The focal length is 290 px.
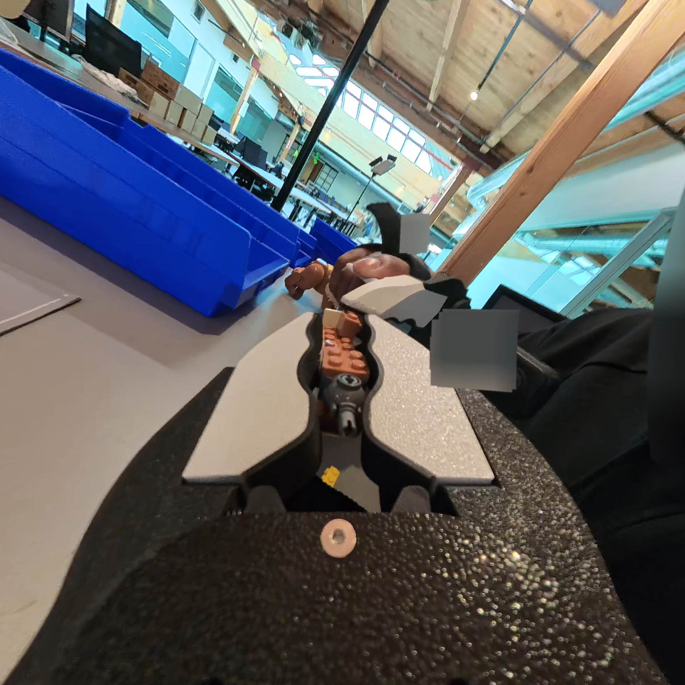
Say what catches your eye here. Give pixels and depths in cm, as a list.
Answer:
- matt grey table (74, 389): 16.6 cm

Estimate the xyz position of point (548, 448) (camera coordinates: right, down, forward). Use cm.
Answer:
(17.7, 9.1, 24.7)

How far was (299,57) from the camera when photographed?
4.810 m

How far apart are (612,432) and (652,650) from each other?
126mm

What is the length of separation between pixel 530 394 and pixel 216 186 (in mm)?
475

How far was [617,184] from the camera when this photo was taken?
2.959 meters

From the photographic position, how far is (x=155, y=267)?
276 millimetres

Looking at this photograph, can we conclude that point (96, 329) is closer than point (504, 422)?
No

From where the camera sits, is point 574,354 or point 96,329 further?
point 574,354

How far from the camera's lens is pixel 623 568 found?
0.545 feet

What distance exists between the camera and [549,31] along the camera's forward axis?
2510 millimetres

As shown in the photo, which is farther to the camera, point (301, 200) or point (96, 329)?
point (301, 200)

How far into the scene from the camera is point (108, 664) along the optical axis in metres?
0.037

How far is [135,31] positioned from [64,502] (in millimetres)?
7440

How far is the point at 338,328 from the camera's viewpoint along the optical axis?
14.0 cm

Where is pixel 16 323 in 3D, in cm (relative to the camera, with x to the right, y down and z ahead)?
(-19.7, -1.1, 17.4)

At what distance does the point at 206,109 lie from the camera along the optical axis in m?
2.415

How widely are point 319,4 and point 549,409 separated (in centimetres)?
662.3
